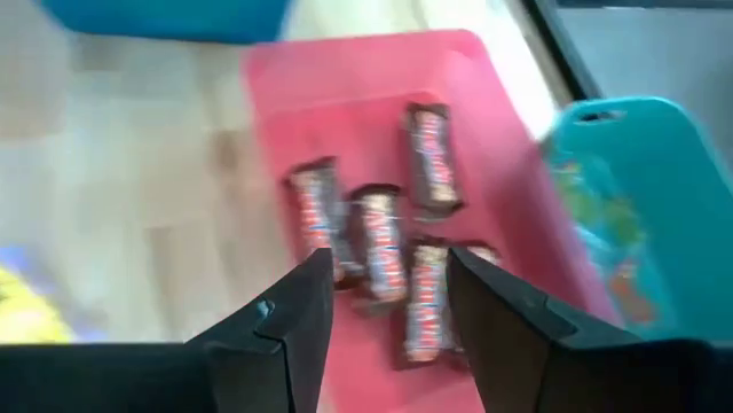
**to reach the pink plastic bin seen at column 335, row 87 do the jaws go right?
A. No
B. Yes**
A

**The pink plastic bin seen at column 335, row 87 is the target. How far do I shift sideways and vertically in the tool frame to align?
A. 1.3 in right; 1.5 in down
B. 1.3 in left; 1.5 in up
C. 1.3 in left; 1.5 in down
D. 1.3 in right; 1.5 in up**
B

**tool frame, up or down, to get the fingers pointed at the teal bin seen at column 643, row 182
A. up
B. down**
B

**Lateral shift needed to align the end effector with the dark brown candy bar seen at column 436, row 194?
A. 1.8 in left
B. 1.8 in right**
B

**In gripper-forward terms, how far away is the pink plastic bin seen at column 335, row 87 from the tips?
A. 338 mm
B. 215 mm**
B

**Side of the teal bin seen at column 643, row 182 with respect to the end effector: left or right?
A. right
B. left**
A

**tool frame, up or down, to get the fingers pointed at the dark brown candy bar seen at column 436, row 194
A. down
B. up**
A

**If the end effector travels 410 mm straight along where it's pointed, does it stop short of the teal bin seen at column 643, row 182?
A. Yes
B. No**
B

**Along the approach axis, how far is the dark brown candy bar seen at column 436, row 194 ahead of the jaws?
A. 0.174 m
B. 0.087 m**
A

